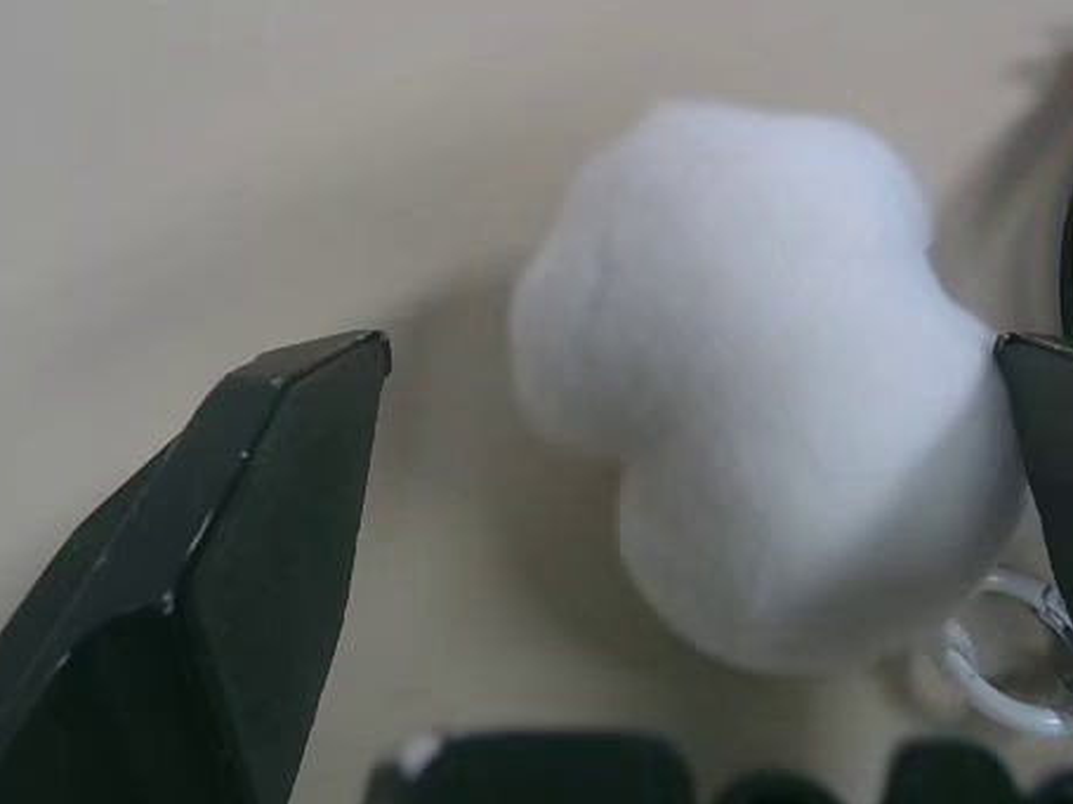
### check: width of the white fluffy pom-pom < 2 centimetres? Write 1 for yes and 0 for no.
0

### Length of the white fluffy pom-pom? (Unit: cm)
6.4 centimetres

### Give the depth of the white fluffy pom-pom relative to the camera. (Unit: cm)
9.1 centimetres

